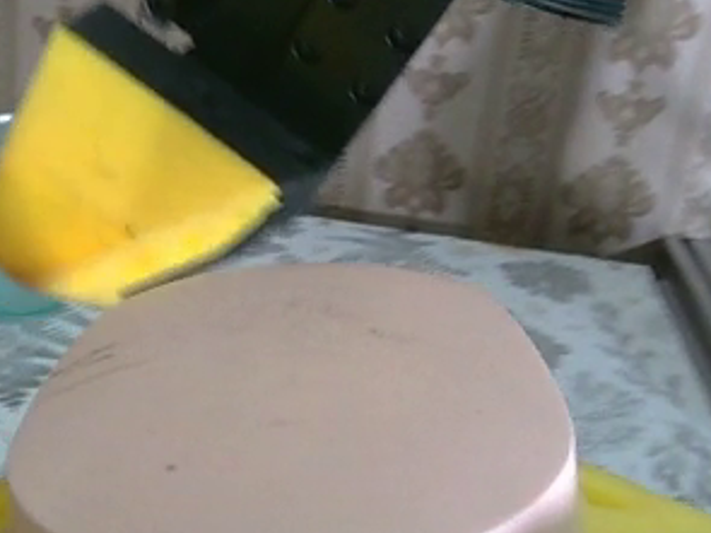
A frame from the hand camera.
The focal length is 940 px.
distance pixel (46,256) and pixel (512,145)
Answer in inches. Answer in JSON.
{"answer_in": 22.8}
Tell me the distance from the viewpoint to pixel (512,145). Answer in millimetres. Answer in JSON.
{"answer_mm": 702}
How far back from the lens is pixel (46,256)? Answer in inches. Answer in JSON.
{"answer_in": 6.1}
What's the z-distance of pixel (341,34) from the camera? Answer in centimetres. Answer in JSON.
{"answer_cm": 18.7}
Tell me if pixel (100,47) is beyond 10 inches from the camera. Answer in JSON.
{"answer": false}
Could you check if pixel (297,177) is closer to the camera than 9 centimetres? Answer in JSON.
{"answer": false}
